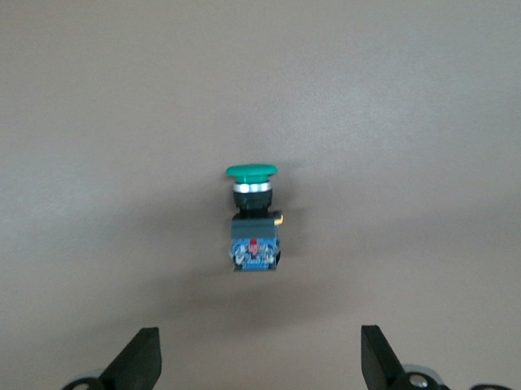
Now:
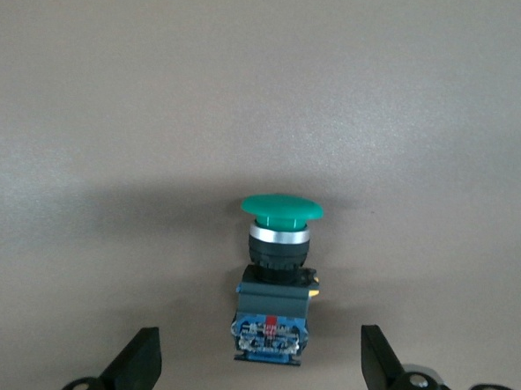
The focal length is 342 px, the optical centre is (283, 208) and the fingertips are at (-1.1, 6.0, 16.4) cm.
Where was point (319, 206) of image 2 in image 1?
[275, 166]
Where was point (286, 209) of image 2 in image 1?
[255, 170]
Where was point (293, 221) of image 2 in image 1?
[259, 176]
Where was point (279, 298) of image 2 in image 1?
[257, 227]
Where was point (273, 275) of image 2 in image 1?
[251, 213]
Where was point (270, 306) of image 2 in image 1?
[252, 233]
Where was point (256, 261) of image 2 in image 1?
[239, 207]
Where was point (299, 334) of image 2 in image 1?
[272, 249]
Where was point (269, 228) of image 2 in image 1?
[245, 183]
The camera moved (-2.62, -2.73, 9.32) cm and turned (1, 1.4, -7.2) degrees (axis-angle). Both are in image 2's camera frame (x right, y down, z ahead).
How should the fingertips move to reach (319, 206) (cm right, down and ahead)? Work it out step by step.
Same point in image 1: (275, 166)
Lens distortion: small
Corrected for the turn = (275, 166) rotated by (-1, -1.4, 7.2) degrees = (272, 171)
Disparity in x = 272 − 319 = -47 px
Pixels from centre = 272 − 283 = -11 px
Depth = (focal length × move right − pixels from centre × move ahead) ÷ disparity = (342 × (-2.62) − (-11) × 9.32) ÷ (-47) = (-896.04 − (-102.52)) ÷ (-47) = -793.52 ÷ (-47) = 16.9 cm
Right of the camera = (x − centre x) × depth ÷ focal length = (319 − 283) × 16.9 ÷ 342 = 1.8 cm
Down from the camera = (y − centre y) × depth ÷ focal length = (206 − 208) × 16.9 ÷ 342 = -0.1 cm
From the fingertips = (right, down, depth) − fingertips = (1.8, -0.1, 16.9) − (-1.1, 6.0, 16.4) = (2.9, -6.1, 0.5) cm
Between the fingers? no
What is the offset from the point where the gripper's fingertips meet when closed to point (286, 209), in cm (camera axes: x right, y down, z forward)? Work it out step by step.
Same point in image 1: (255, 170)
Lens distortion: small
Corrected for the turn = (255, 170) rotated by (-1, -1.4, 7.2) degrees = (251, 172)
Disparity in y = 172 − 209 = -37 px
Pixels from centre = 172 − 208 = -36 px
Depth = (focal length × move down − pixels from centre × move ahead) ÷ disparity = (342 × (-2.73) − (-36) × 9.32) ÷ (-37) = (-933.66 − (-335.52)) ÷ (-37) = -598.14 ÷ (-37) = 16.2 cm
Right of the camera = (x − centre x) × depth ÷ focal length = (286 − 283) × 16.2 ÷ 342 = 0.1 cm
Down from the camera = (y − centre y) × depth ÷ focal length = (209 − 208) × 16.2 ÷ 342 = 0.0 cm
From the fingertips = (right, down, depth) − fingertips = (0.1, 0.0, 16.2) − (-1.1, 6.0, 16.4) = (1.2, -6.0, -0.2) cm
Between the fingers? no
